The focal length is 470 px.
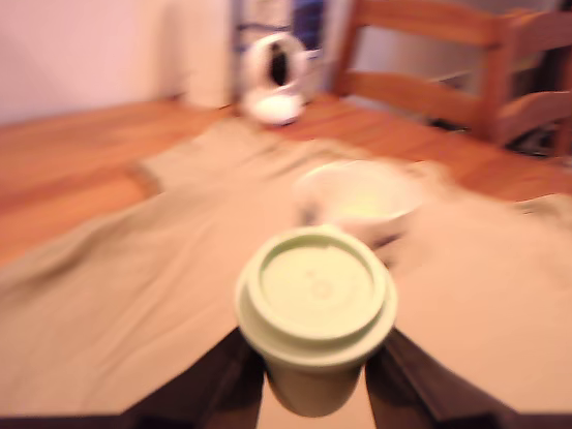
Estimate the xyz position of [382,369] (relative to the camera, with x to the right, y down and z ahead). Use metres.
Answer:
(0.020, 0.033, 0.098)

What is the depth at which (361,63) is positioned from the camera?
1.047 metres

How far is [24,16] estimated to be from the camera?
1.858 ft

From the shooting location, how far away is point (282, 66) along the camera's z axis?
25.36 inches

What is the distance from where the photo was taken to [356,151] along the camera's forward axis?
56.0 centimetres

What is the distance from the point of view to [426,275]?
1.242 ft

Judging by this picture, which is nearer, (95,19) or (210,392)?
(210,392)

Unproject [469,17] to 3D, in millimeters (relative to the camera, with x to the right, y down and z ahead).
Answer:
(295, -319, 757)

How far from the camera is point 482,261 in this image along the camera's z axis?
0.402 meters

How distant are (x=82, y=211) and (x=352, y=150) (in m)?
0.305

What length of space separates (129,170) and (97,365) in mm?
276

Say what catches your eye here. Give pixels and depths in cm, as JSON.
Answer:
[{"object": "cloth-covered table", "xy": [51, 191], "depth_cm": 45.7}, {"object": "coffee capsule", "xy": [314, 311], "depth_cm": 9.2}, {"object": "coffee cup", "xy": [359, 197], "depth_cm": 37.4}]

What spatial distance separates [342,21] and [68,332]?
0.804 m

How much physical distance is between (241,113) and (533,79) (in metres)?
0.746

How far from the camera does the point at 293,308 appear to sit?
0.304 feet

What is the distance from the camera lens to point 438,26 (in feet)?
2.613

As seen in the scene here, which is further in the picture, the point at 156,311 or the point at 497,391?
the point at 156,311

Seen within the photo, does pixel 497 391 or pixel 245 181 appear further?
pixel 245 181
